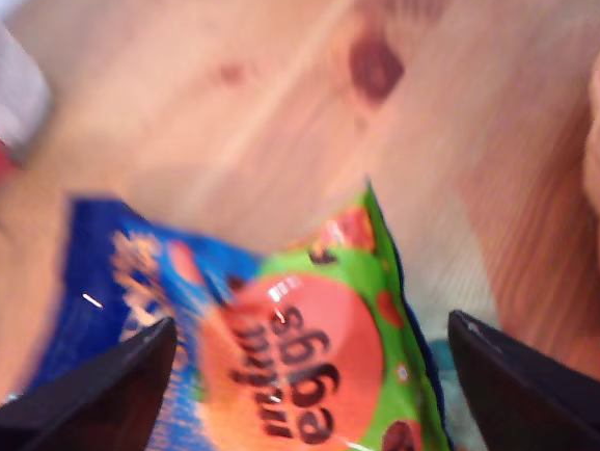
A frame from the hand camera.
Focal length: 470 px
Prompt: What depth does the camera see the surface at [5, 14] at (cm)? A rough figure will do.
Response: 26 cm.

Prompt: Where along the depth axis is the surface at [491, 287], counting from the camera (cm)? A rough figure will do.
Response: 17 cm.

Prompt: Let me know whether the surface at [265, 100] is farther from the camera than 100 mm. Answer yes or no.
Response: Yes.

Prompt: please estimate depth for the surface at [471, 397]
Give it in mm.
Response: 119 mm.

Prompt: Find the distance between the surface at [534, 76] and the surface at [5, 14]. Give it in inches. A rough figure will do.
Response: 11 in.

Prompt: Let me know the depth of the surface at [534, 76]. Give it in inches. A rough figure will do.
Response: 8 in.

